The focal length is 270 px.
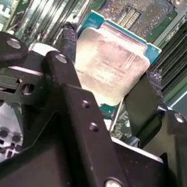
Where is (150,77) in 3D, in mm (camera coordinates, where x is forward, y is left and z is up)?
(146, -31, 9)

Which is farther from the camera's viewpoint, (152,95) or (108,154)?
(152,95)

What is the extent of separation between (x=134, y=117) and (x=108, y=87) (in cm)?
2.4

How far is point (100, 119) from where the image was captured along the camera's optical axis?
8.4 centimetres

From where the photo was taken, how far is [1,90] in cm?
10.1

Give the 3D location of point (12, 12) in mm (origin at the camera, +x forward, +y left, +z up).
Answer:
(186, 58, 58)

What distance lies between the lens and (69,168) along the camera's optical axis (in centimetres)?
7.0

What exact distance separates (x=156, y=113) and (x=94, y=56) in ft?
0.144

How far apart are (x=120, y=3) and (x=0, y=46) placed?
141mm

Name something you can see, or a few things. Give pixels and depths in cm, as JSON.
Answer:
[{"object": "cpu", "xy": [110, 61], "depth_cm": 14.4}]

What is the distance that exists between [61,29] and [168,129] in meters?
0.146

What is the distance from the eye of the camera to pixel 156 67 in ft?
0.824

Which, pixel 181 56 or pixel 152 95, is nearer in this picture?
pixel 152 95

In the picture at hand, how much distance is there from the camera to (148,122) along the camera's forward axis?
13.2 cm

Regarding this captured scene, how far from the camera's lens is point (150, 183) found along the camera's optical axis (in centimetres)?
8.2

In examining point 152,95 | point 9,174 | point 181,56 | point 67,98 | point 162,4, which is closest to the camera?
point 9,174

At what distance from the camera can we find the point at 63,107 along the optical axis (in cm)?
8.3

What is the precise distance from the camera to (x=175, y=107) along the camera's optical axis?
26.9 centimetres
